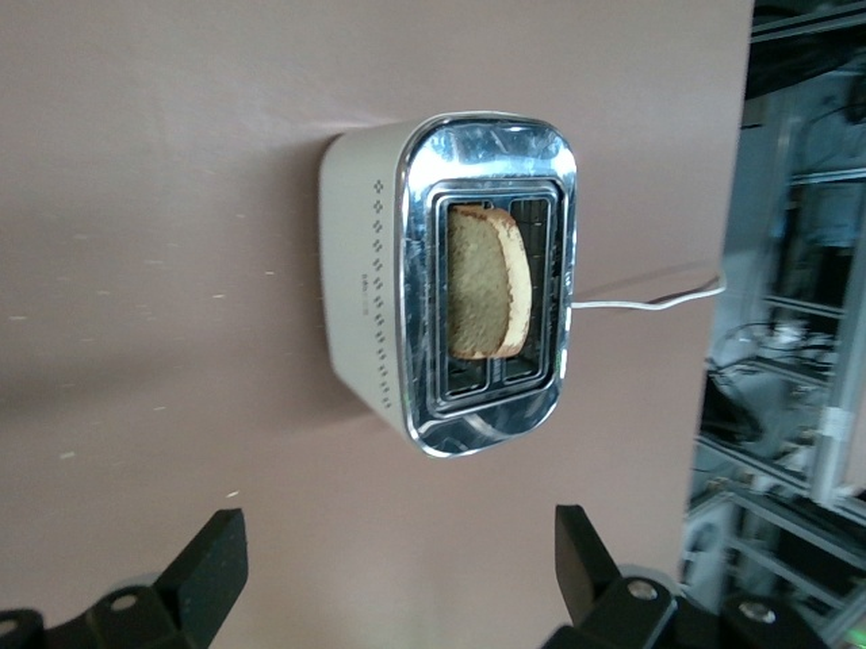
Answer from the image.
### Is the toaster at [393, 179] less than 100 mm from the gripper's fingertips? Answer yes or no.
no

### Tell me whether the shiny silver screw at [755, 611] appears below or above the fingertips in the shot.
In the shot, the shiny silver screw at [755, 611] is below the fingertips.

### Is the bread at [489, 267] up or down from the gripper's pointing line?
It's up in the gripper's frame.

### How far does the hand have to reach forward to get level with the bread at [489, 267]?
0.190 m ahead.

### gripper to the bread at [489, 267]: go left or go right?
right

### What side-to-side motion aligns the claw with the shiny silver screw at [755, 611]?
My estimate is 0.068 m right.

